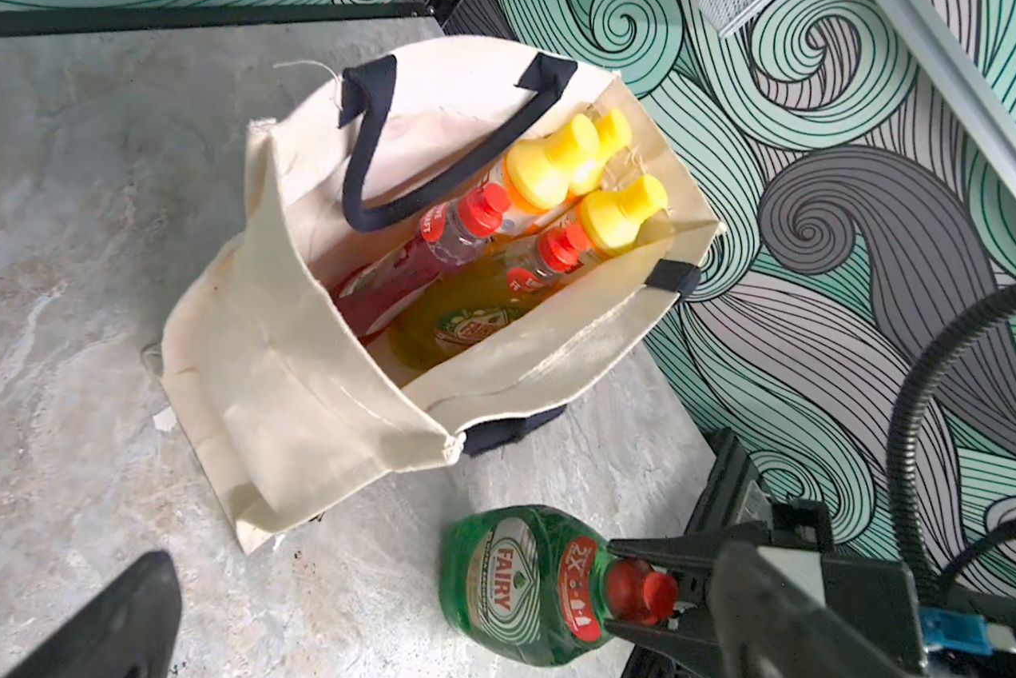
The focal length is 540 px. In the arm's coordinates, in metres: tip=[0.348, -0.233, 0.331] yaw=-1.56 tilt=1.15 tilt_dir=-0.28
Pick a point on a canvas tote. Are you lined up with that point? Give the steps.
Canvas tote: at (284, 367)
Going straight down, the gripper lands at: (154, 624)
Offset right in the image ≈ 0.003 m
Offset up in the image ≈ 0.087 m
Image right, in the arm's axes = (cos(yaw), sin(yaw)) = (cos(-1.56), sin(-1.56)) = (0.011, -1.000)
Image up, in the arm's axes = (-sin(yaw), cos(yaw)) = (1.000, 0.011)
Move = offset right × image right + offset up × image up = 0.003 × (0.011, -1.000) + 0.087 × (1.000, 0.011) = (0.087, -0.002) m
Goal = tip + move = (0.348, -0.233) + (0.087, -0.002) = (0.435, -0.235) m
Distance to move = √(0.087² + (-0.002)²) = 0.087 m
Lined up (within 0.02 m)? 0.087 ≥ 0.02, so no
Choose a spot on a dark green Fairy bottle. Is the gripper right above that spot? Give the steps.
Dark green Fairy bottle: at (518, 582)
Going straight down, the gripper lands at: (154, 624)
Offset right in the image ≈ 0.205 m
Offset up in the image ≈ 0.023 m
Image right, in the arm's axes = (cos(yaw), sin(yaw)) = (cos(-1.56), sin(-1.56)) = (0.011, -1.000)
Image up, in the arm's axes = (-sin(yaw), cos(yaw)) = (1.000, 0.011)
Move = offset right × image right + offset up × image up = 0.205 × (0.011, -1.000) + 0.023 × (1.000, 0.011) = (0.025, -0.205) m
Goal = tip + move = (0.348, -0.233) + (0.025, -0.205) = (0.373, -0.438) m
Distance to move = √(0.025² + (-0.205)²) = 0.207 m
Lined up (within 0.02 m)? 0.207 ≥ 0.02, so no
